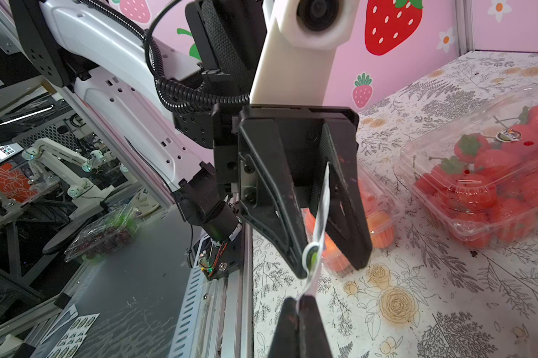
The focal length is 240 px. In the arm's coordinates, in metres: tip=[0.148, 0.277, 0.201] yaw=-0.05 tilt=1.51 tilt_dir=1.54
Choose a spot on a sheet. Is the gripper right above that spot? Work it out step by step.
Sheet: at (321, 210)
Where the gripper would land: below the image
Gap right in the image: about 0.016 m
Gap up in the image: about 0.049 m
Image right, in the arm's axes = (cos(yaw), sin(yaw)) = (cos(-0.05), sin(-0.05)) = (0.999, -0.050)
Image up, in the arm's axes = (-sin(yaw), cos(yaw)) = (0.050, 0.999)
Move = gap right * image right + gap up * image up = 0.016 * (0.999, -0.050) + 0.049 * (0.050, 0.999) = (0.018, 0.048) m
New position = tip + move = (0.148, 0.277) + (0.018, 0.048) = (0.166, 0.325) m
Length of the move = sqrt(0.018^2 + 0.048^2) = 0.051 m
Lined up (within 0.02 m)? 0.051 >= 0.02, so no
